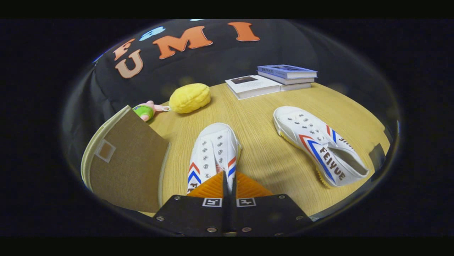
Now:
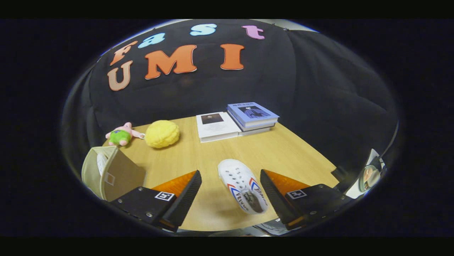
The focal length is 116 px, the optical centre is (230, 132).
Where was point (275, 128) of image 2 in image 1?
[315, 86]
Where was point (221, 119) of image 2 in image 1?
[255, 79]
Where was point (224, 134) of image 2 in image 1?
[265, 87]
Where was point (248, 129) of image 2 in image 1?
[290, 83]
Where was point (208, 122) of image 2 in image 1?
[241, 82]
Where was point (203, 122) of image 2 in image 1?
[236, 83]
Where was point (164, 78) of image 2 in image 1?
[180, 55]
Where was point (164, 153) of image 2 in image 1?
[194, 117]
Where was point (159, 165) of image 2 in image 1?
[188, 131]
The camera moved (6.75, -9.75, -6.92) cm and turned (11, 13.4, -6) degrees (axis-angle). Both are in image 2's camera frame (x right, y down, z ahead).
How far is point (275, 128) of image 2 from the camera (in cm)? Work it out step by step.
Match in image 1: (315, 86)
Lens distortion: too large to triangulate
Depth by eye ≈ 55.1 cm
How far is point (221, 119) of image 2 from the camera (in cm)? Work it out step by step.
Match in image 1: (255, 79)
Lens distortion: too large to triangulate
Depth by eye ≈ 61.2 cm
